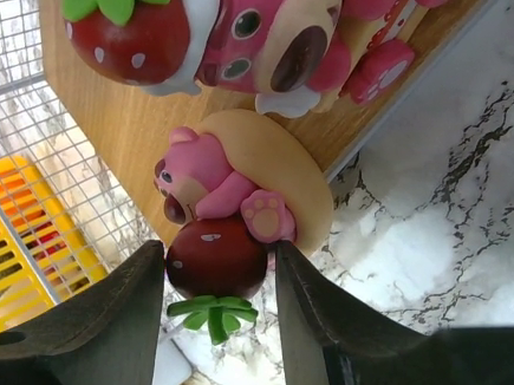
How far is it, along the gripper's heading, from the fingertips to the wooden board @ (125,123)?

4.3in.

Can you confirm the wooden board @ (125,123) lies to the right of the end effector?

No.

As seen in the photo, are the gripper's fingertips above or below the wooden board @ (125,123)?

Below.

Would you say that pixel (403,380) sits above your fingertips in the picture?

No.

